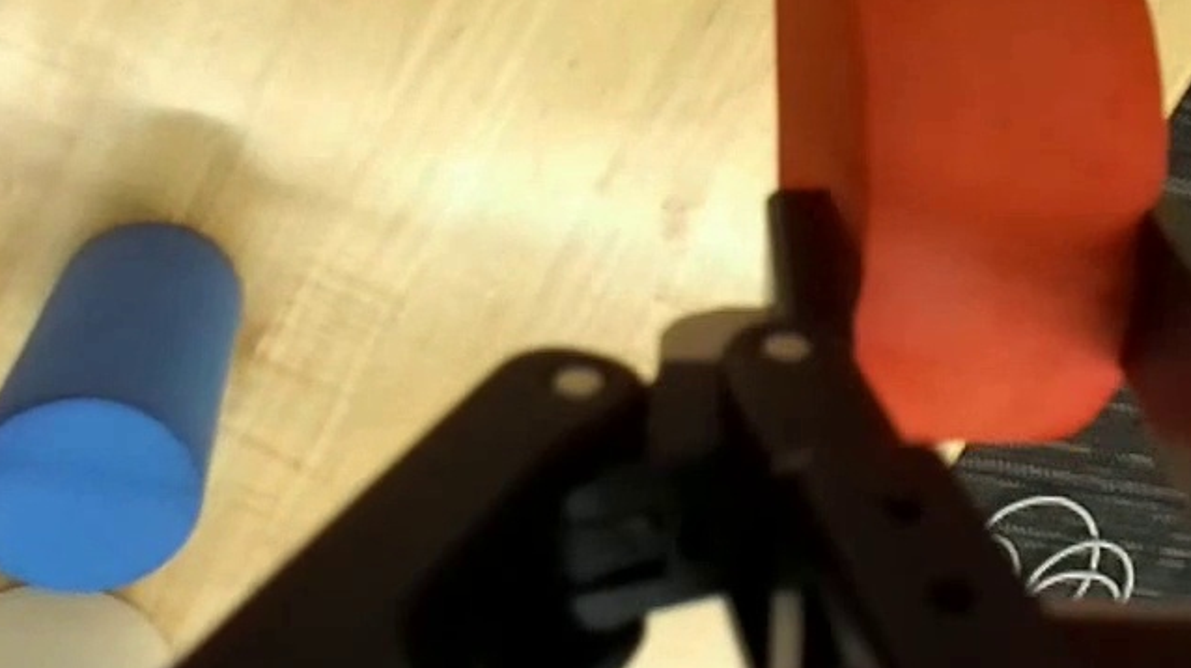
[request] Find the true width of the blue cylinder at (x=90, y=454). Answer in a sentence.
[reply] The blue cylinder at (x=90, y=454) measures 41 mm across.
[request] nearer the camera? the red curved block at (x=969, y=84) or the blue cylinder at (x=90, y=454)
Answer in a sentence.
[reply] In this photo, of the red curved block at (x=969, y=84) and the blue cylinder at (x=90, y=454), the one closer to the camera is the red curved block.
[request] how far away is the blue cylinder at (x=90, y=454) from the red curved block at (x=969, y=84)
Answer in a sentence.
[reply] The estimated distance from the blue cylinder at (x=90, y=454) to the red curved block at (x=969, y=84) is 171 mm.
